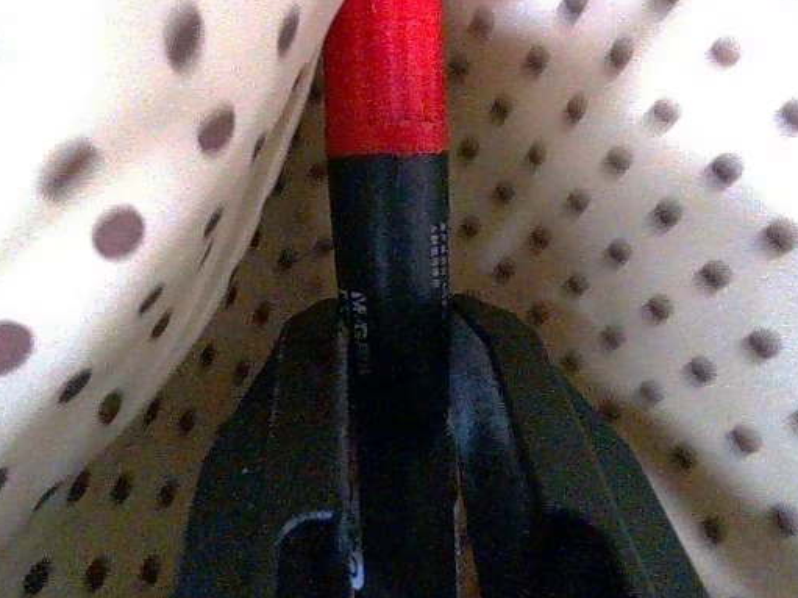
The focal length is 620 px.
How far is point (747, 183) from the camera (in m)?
0.088
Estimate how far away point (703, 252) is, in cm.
9.3
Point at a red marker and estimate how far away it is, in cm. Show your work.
Position in the image: (386, 61)
Edges: (338, 276), (447, 273)
Span in pixels = √((447 - 338)² + (276 - 273)²) = 109 px
Actual span ≈ 1.6 cm
Depth = focal length · actual span / span in pixels = 620 · 1.6 / 109 = 9.1 cm
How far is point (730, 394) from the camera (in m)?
0.091
